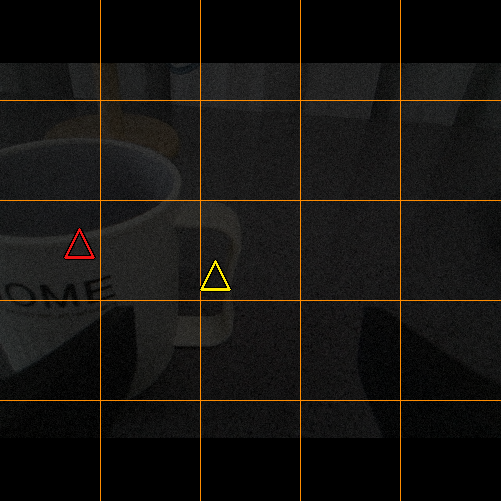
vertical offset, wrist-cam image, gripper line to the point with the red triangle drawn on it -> Up 29 mm.
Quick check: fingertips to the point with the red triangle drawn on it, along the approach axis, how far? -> 13 mm.
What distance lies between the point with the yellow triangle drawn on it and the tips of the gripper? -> 138 mm.
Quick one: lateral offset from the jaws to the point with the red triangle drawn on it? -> Left 54 mm.
